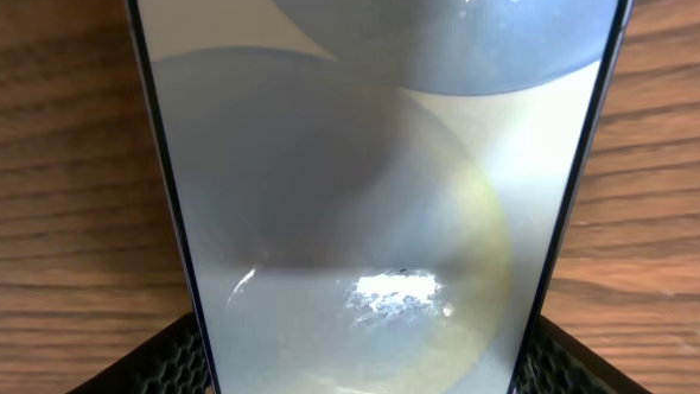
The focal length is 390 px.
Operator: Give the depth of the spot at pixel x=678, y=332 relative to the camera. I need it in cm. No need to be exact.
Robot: About 11 cm.
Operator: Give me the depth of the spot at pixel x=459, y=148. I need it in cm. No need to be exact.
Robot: About 7 cm.
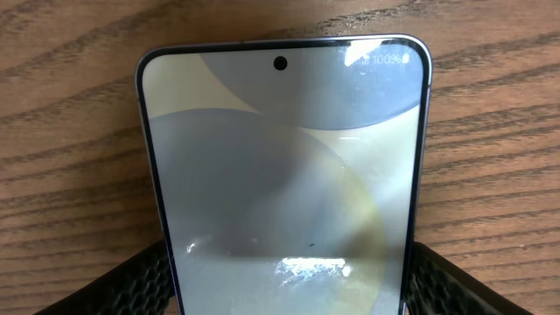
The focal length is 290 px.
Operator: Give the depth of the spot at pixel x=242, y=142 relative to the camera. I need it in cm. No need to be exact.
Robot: About 8 cm.
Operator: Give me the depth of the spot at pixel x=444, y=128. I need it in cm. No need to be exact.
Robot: About 8 cm.
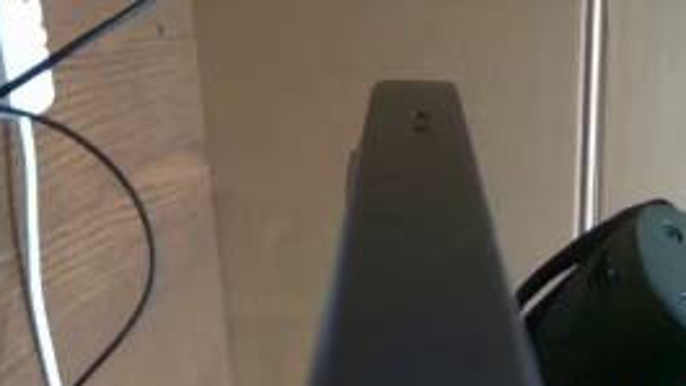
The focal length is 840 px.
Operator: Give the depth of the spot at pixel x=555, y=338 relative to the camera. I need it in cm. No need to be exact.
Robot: About 21 cm.
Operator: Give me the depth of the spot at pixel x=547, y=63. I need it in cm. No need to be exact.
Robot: About 93 cm.
